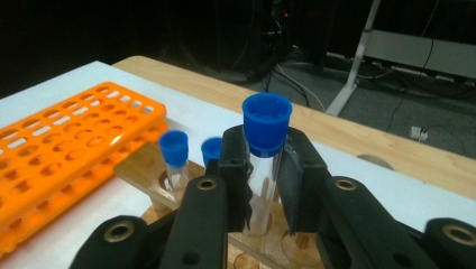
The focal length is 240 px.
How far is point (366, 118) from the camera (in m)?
1.40
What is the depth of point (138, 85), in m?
0.43
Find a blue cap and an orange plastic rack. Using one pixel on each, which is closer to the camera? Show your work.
Blue cap: pixel (266, 107), depth: about 7.1 cm
Orange plastic rack: pixel (65, 146), depth: about 24.9 cm
Depths: 7.1 < 24.9
Closer to the camera: blue cap
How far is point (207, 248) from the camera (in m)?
0.05
